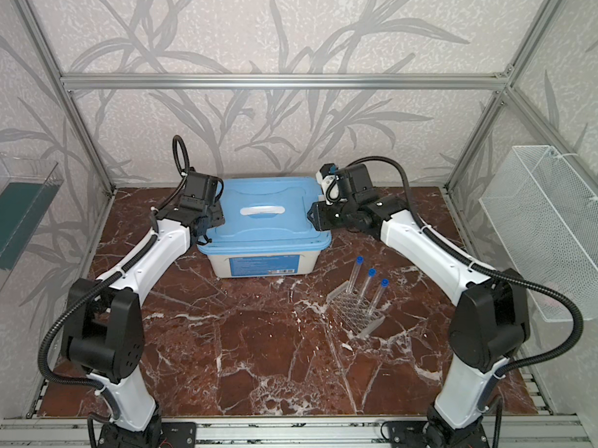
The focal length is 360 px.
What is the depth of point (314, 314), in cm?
94.1
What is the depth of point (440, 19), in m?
0.869
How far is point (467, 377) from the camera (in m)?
0.558
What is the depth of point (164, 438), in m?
0.750
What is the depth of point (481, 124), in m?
1.069
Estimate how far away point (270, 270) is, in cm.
98.1
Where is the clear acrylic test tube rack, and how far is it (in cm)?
(359, 318), 90.7 cm
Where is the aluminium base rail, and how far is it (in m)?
(44, 443), 0.766 m
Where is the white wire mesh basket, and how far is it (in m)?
(577, 253), 0.636 m
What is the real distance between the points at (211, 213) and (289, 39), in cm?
48.3
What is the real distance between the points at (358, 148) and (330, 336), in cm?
60.9
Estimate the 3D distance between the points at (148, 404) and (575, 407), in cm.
90.9
